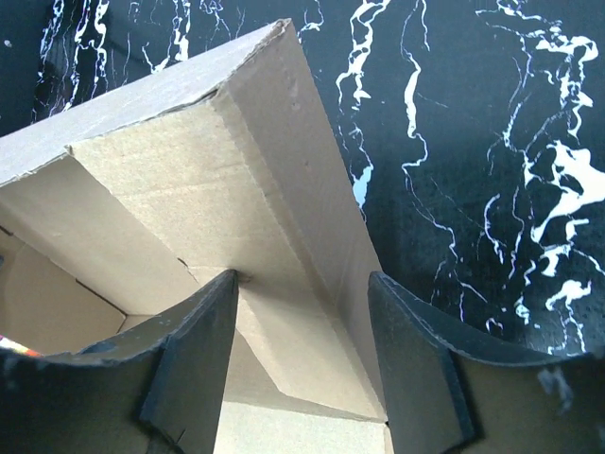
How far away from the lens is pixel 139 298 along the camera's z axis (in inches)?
11.95

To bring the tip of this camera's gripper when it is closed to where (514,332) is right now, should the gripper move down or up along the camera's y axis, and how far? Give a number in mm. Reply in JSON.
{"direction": "down", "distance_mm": 37}

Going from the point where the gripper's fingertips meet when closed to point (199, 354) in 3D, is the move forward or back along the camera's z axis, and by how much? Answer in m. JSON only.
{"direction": "back", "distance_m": 0.053}

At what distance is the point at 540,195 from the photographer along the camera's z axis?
0.684ft

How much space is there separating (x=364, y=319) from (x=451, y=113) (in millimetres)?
151

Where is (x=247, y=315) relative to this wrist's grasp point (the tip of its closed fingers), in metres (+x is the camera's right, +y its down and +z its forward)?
(-0.025, 0.019, 0.018)

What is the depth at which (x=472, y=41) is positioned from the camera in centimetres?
24.1

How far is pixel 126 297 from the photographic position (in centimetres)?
30.8

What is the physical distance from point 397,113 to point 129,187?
194 mm

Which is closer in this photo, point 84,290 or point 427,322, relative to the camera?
point 427,322

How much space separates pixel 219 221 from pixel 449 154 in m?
0.170

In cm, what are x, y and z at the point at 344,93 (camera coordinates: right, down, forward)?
(2.9, -10.4, 27.8)

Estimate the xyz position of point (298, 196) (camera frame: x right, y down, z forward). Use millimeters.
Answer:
(-3, -11, 121)

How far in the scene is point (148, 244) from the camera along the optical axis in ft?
0.782

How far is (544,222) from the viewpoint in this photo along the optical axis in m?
0.205

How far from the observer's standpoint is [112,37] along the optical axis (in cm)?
43.5

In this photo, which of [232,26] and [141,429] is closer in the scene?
[141,429]

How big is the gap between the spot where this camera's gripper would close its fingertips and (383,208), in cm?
11.9

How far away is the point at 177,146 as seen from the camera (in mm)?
103

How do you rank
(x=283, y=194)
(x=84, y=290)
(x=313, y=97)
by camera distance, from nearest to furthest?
1. (x=283, y=194)
2. (x=313, y=97)
3. (x=84, y=290)

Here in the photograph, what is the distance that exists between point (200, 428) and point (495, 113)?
0.759 feet

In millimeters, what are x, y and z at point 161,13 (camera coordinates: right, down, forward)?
(-158, -237, 400)

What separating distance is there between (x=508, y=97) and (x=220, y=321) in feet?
0.706

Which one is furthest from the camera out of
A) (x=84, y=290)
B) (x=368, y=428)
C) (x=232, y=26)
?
(x=232, y=26)

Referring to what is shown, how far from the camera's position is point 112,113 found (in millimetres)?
126

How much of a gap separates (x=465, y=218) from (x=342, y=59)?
0.154 metres
